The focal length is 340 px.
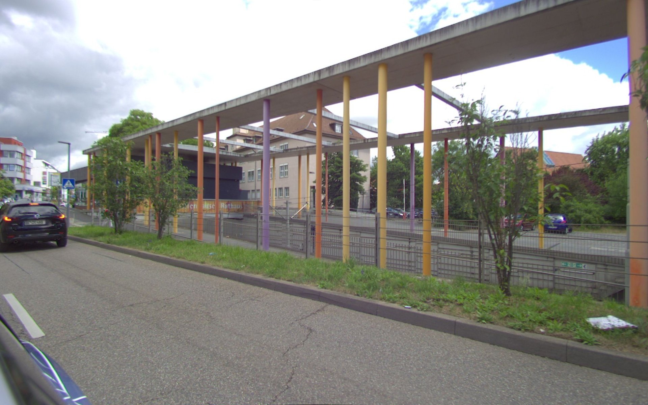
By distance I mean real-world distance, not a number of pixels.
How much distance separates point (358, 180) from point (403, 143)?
15838 mm

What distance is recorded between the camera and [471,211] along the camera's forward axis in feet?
84.4

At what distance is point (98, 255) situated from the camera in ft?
35.2

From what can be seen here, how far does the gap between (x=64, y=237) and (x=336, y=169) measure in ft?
103

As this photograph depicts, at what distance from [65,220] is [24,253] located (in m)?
1.70

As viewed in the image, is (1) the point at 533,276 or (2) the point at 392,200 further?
(2) the point at 392,200

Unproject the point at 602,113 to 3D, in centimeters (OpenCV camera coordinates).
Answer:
(1272, -382, 1512)

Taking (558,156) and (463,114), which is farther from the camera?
(558,156)

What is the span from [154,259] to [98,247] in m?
4.63

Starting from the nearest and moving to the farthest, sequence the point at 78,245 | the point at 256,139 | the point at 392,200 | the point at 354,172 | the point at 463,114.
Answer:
the point at 463,114 < the point at 78,245 < the point at 354,172 < the point at 392,200 < the point at 256,139

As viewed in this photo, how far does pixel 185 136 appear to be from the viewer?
22.5 meters

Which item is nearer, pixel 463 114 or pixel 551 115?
pixel 463 114

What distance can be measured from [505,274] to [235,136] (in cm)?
5939

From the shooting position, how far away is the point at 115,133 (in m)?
60.3

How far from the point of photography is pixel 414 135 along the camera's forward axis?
21.3 m

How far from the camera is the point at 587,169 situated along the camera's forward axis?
136 feet

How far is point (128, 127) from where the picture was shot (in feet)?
196

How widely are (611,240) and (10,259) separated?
48.0 feet

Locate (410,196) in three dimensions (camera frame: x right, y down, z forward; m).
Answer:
(14.94, -0.82, 55.19)

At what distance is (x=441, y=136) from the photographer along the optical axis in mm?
20555

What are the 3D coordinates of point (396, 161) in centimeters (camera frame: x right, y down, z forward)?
(1276, -629, 5526)

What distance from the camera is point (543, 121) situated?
1669 cm

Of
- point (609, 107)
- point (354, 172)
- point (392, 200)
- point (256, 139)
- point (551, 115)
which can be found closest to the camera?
point (609, 107)
